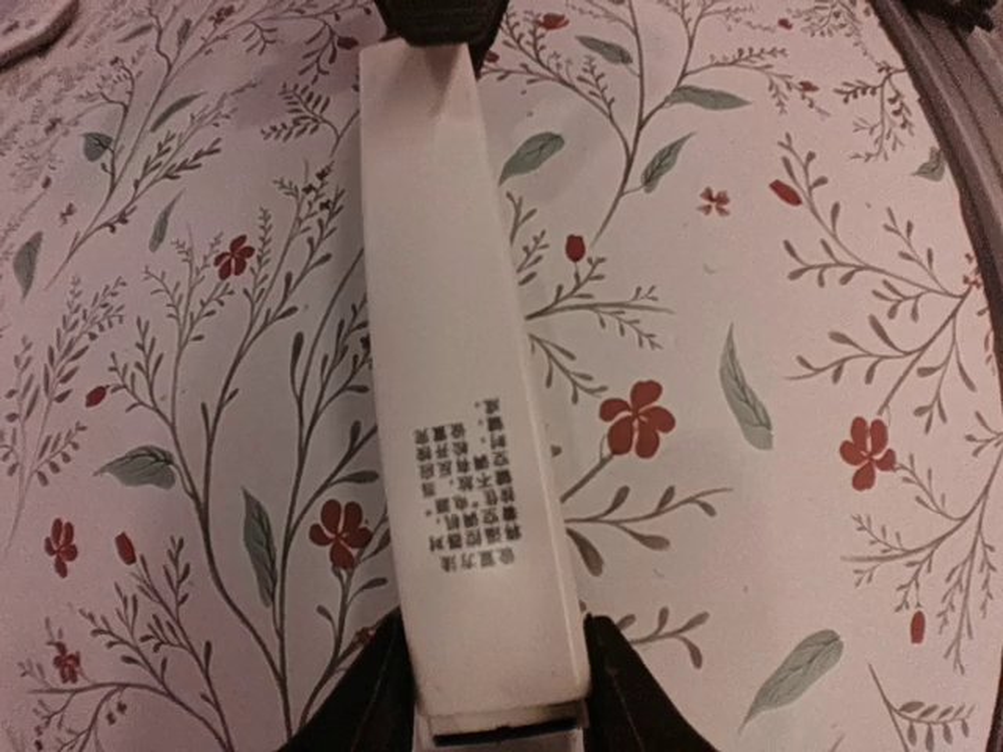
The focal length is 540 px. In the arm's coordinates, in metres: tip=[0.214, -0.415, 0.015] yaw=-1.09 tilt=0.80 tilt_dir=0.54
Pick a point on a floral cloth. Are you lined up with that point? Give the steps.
Floral cloth: pixel (768, 383)
Where the gripper would land, going straight down: (499, 639)
Error right in the image: about 0.066 m
Error up in the image: about 0.056 m
Image right, in the arm's axes = (cos(yaw), sin(yaw)) = (cos(-1.09), sin(-1.09)) = (0.462, -0.887)
Image up, in the arm's axes = (-sin(yaw), cos(yaw)) = (0.887, 0.462)
Move = error right * image right + error up * image up = 0.066 * (0.462, -0.887) + 0.056 * (0.887, 0.462) = (0.080, -0.033) m
New position = tip + move = (0.214, -0.415) + (0.080, -0.033) = (0.294, -0.448) m
Distance to move = sqrt(0.080^2 + (-0.033)^2) = 0.087 m
Lined up (within 0.02 m)? 0.087 >= 0.02, so no
